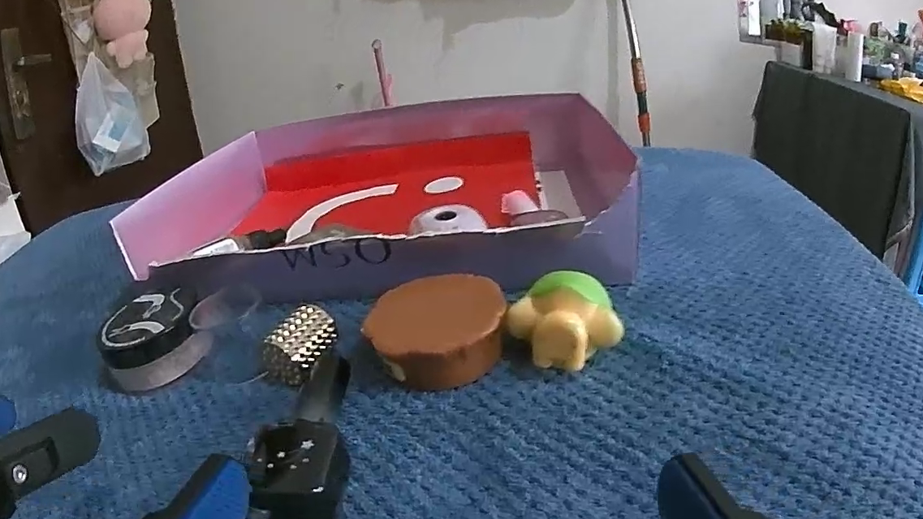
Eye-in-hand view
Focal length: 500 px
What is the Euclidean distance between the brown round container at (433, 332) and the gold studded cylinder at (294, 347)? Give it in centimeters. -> ~6.2 centimeters
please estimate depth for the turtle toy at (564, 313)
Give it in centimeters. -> ~18.9 centimeters
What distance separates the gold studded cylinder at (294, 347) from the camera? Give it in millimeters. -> ~207 millimeters
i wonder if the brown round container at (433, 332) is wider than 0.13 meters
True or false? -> false
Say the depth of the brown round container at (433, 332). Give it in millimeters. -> ~198 millimeters
